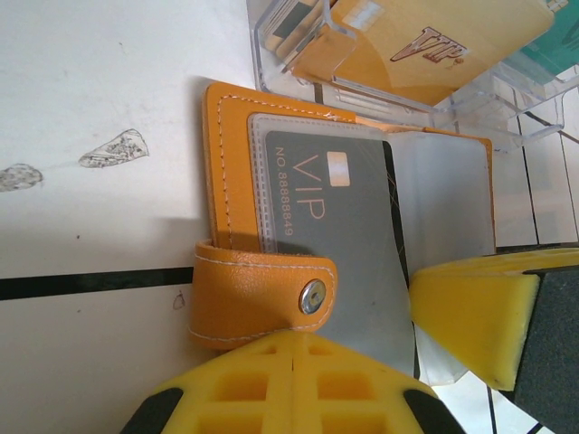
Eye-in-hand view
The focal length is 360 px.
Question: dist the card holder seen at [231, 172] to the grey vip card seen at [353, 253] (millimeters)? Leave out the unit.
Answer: 46

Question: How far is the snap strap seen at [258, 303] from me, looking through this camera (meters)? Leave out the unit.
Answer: 0.082

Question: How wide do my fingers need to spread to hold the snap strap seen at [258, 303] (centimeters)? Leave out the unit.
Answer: 2.0

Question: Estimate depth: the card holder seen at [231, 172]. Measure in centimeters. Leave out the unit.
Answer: 9.2

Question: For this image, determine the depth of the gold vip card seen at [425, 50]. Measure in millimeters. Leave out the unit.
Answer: 122

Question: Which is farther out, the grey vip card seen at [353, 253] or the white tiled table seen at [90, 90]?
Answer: grey vip card

